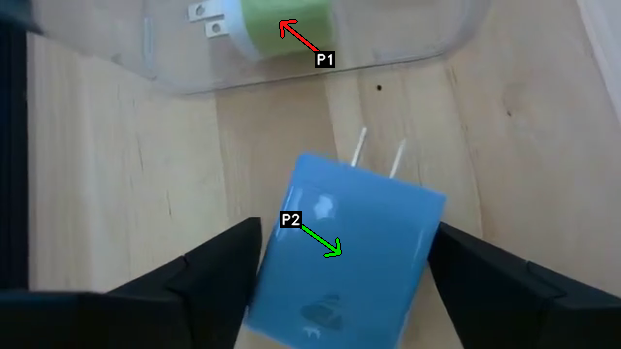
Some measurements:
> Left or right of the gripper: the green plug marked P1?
left
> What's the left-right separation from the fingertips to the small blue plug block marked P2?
left by 0.3 cm
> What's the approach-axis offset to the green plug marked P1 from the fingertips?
1.8 cm
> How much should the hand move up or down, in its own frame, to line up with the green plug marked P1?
up by 6.8 cm
